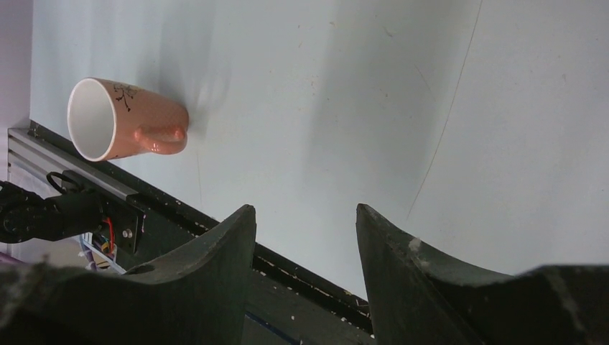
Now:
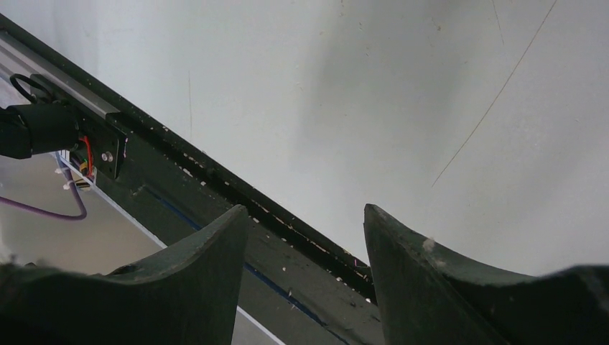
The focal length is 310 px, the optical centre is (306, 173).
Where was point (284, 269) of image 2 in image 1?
[292, 317]
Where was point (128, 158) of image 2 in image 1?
[146, 233]
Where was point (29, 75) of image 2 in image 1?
[61, 171]
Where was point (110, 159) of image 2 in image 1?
[130, 235]
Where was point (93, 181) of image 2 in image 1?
[112, 259]
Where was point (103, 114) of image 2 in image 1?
[123, 196]
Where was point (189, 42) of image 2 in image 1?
[196, 128]
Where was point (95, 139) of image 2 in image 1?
[117, 219]
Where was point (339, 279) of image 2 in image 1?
[343, 319]
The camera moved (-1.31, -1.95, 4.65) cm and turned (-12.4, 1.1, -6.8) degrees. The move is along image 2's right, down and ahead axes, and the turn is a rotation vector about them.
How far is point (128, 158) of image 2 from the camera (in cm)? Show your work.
In image 1: (146, 233)
Lens distortion: small
With the camera's turn undone = (146, 233) rotated by (12.4, -1.1, 6.8) degrees = (138, 146)
Parallax in y = 146 - 158 = -12 px
Pixels from centre = 146 - 173 = -27 px
Depth = (focal length * move down - pixels from centre * move ahead) / parallax = (310 * (-1.95) - (-27) * 4.65) / (-12) = (-604.5 - (-125.55)) / (-12) = -478.95 / (-12) = 39.9 cm
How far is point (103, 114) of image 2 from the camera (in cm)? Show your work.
In image 1: (123, 196)
Lens distortion: small
With the camera's turn undone = (123, 196) rotated by (12.4, -1.1, 6.8) degrees = (115, 106)
Parallax in x = 115 - 103 = 12 px
Pixels from centre = 115 - 306 = -191 px
Depth = (focal length * move right - pixels from centre * move ahead) / parallax = (310 * (-1.31) - (-191) * 4.65) / 12 = (-406.1 - (-888.15)) / 12 = 482.05 / 12 = 40.2 cm
